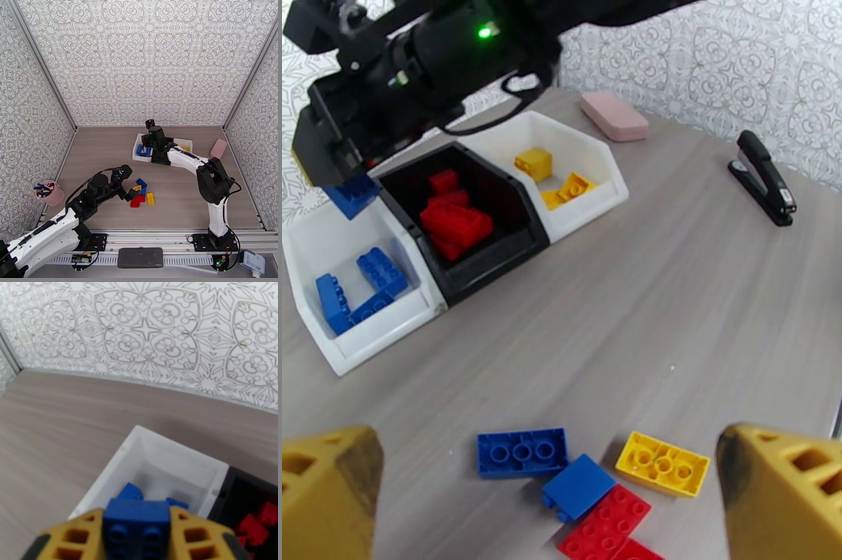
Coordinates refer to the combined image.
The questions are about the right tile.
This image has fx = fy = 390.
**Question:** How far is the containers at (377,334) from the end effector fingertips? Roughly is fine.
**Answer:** 0.26 m from the fingertips.

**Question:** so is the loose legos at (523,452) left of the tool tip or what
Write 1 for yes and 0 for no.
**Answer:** 1

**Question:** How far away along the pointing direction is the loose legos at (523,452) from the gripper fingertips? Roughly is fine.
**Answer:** 0.11 m forward.

